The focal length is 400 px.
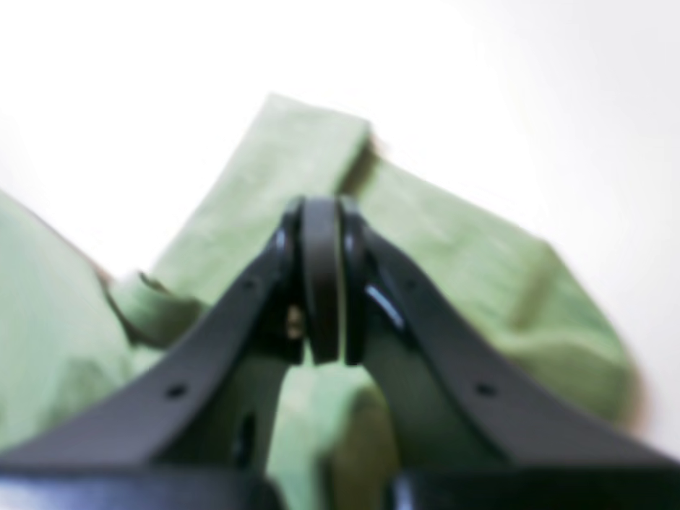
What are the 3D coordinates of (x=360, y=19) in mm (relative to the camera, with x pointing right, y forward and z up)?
(10, 190, 113)

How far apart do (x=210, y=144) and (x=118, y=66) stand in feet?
0.27

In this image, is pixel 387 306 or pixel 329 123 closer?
pixel 387 306

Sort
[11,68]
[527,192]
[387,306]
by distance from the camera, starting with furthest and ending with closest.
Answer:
[11,68]
[527,192]
[387,306]

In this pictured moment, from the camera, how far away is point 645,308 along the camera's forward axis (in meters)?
0.14

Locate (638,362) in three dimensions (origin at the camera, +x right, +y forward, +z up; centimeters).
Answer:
(10.2, 13.5, -3.7)

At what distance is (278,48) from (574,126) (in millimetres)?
139

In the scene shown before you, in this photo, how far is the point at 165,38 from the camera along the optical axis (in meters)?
0.21

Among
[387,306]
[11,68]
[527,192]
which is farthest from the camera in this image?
[11,68]

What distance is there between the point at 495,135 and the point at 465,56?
0.133 ft

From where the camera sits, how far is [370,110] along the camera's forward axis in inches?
6.99

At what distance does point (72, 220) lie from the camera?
0.634 ft

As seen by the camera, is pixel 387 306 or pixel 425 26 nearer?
pixel 387 306

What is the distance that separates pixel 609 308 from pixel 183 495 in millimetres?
151

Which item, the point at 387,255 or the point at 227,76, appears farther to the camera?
the point at 227,76

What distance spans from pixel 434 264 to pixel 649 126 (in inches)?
3.88

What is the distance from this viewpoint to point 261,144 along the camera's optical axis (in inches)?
7.07

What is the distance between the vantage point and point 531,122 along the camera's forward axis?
0.16 meters

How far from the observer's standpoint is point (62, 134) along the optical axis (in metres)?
0.21

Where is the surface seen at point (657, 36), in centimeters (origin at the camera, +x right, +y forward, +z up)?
(13.0, 16.1, 8.9)

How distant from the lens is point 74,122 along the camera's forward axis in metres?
0.21

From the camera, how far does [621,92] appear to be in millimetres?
159

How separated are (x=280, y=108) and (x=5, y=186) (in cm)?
15.4
